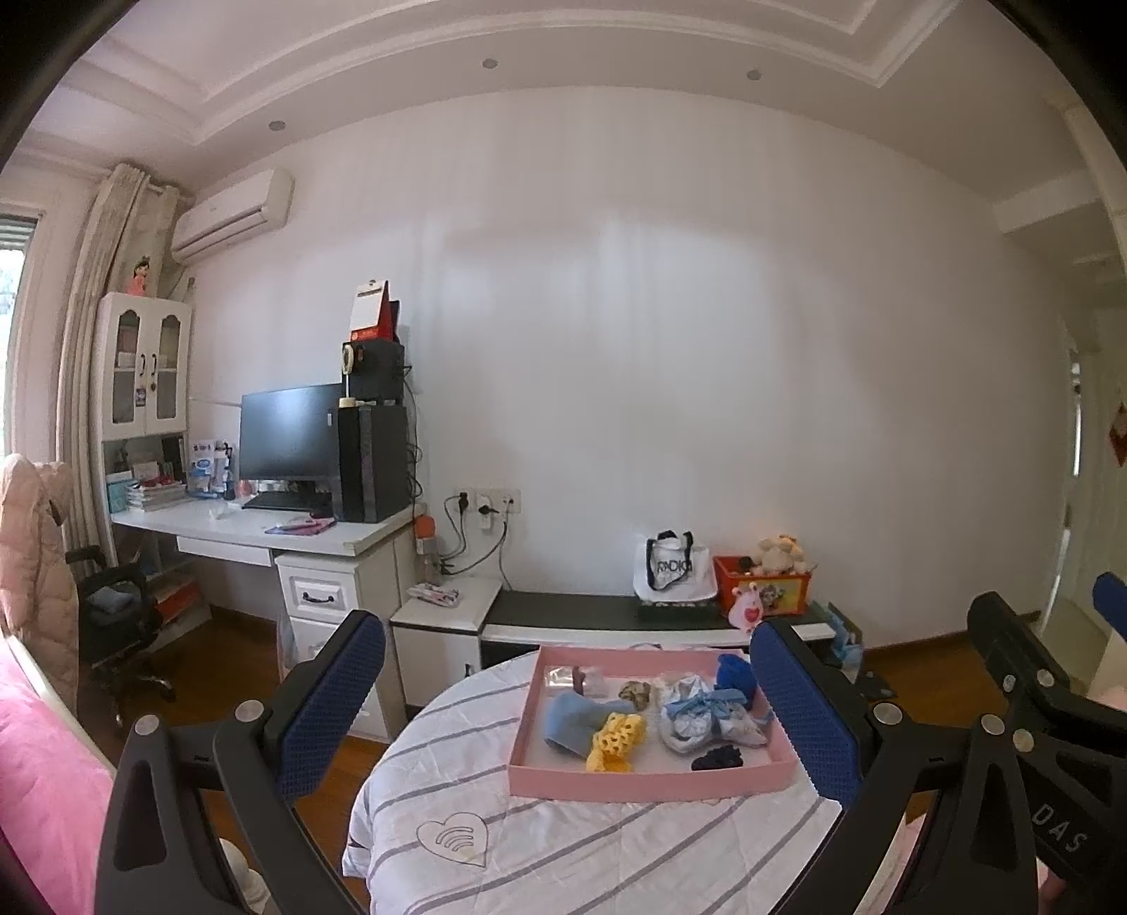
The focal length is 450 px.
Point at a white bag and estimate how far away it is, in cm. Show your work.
Location: (675, 570)
Opposite edges: (634, 566), (713, 566)
Span in the image = 713 - 634 = 79 px
Physical span ≈ 30.0 cm
Distance = focal length × physical span / span in the image = 450 × 30.0 / 79 = 170.9 cm
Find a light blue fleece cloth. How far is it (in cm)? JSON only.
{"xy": [573, 719], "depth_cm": 46.8}
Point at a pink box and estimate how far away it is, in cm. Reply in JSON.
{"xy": [639, 665], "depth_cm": 61.1}
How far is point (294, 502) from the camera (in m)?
1.771
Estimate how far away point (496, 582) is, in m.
1.844
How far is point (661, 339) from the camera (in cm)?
162.0
